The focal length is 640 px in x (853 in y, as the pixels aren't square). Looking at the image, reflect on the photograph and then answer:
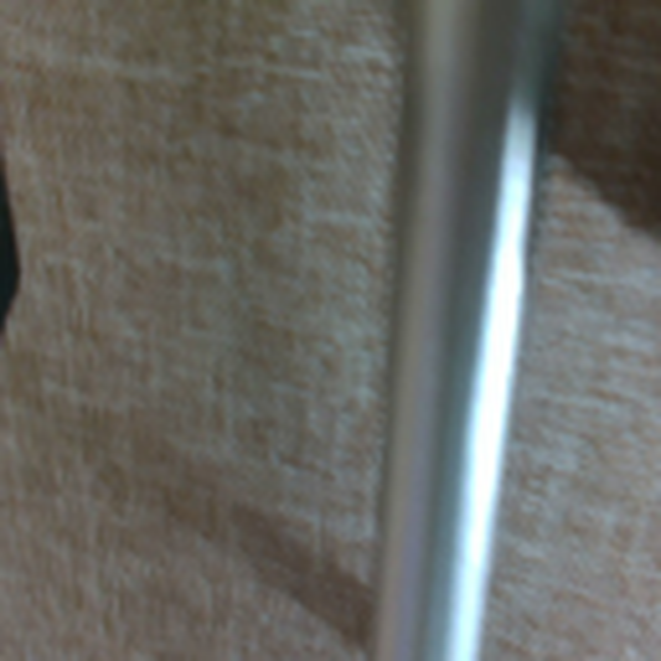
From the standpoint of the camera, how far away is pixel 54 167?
0.301 ft

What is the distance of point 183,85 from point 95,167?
0.017 m

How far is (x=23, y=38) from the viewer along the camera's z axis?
0.282 feet

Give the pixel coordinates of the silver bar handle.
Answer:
(467, 338)

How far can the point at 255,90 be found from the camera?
0.081 m

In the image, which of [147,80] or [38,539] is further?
[38,539]

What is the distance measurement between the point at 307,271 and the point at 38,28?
43 mm

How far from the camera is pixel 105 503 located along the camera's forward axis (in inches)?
4.44

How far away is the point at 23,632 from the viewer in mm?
131

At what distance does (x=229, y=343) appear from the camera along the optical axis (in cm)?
9.6

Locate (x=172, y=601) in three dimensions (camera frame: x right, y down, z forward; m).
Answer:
(-0.029, 0.038, 0.118)

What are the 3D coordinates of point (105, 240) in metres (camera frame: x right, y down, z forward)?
(-0.033, -0.010, 0.094)

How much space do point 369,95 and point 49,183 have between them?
48 millimetres

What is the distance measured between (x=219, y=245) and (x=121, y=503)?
44mm

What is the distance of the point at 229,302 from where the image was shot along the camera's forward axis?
0.093 m

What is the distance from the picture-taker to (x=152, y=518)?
112 millimetres
